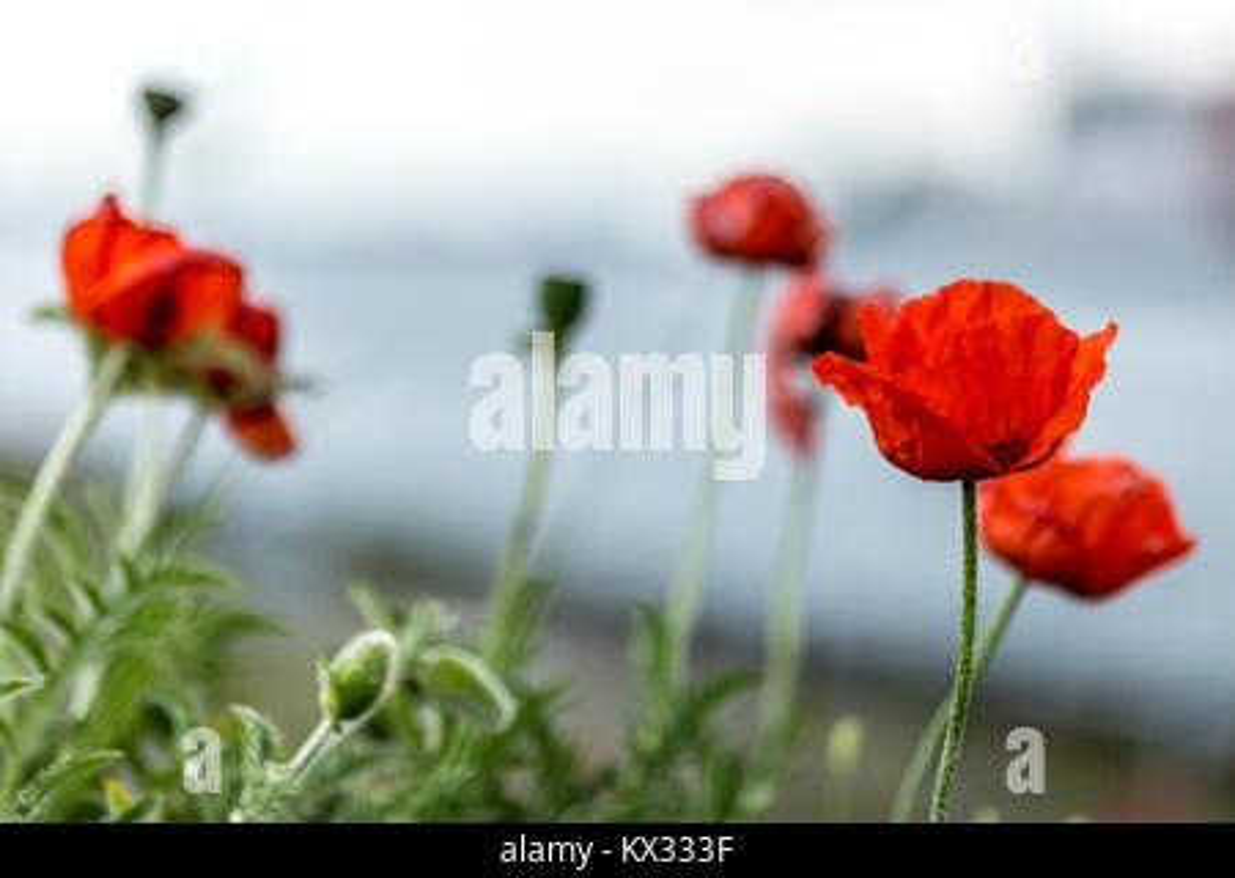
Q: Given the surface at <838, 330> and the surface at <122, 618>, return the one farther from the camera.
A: surface at <838, 330>
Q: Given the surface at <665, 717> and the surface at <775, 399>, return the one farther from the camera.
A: surface at <775, 399>
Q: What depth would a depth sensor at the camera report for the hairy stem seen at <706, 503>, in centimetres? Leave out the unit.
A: 121.7
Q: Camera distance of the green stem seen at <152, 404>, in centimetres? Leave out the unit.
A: 113.5
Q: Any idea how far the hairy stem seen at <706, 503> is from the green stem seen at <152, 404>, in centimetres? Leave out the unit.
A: 29.0
